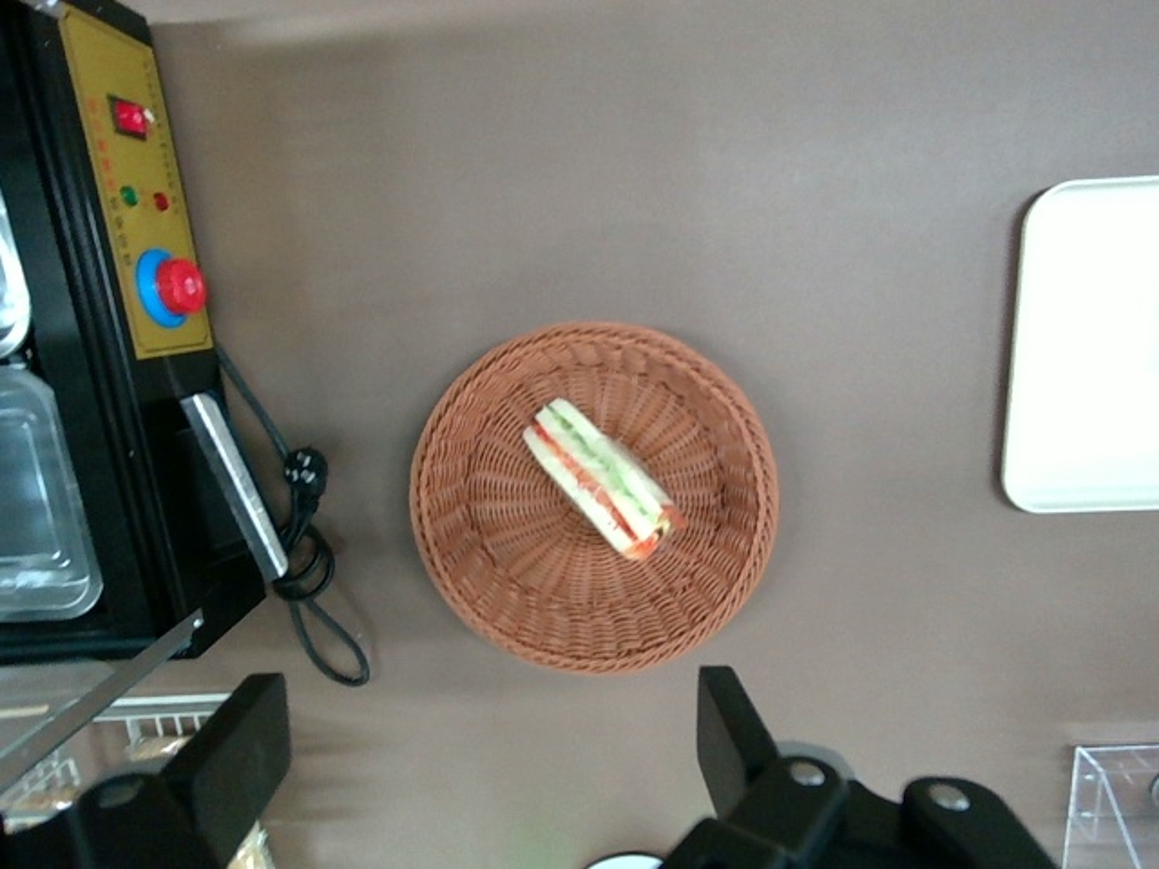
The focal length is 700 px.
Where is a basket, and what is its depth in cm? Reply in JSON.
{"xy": [526, 580], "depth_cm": 62.8}
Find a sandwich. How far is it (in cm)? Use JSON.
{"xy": [600, 477], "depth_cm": 52.5}
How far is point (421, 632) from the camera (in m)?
0.659
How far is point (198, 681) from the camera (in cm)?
68.5
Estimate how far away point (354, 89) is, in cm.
55.8
